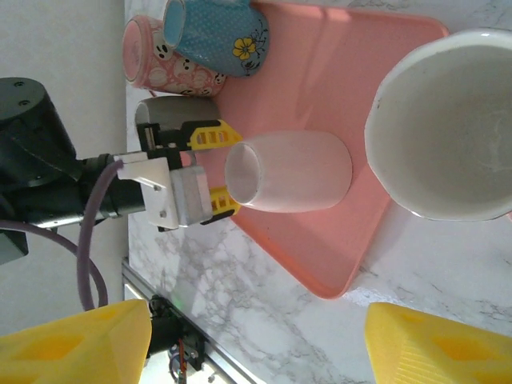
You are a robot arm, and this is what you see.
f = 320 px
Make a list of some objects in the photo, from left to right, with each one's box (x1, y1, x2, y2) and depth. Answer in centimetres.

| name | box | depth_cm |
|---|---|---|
| pink patterned cup | [122, 15, 226, 97] | 36.7 |
| blue floral mug | [163, 0, 270, 77] | 33.8 |
| pink tray | [199, 4, 448, 298] | 31.6 |
| light pink cup | [225, 130, 352, 213] | 25.9 |
| white bowl | [365, 30, 512, 220] | 21.3 |

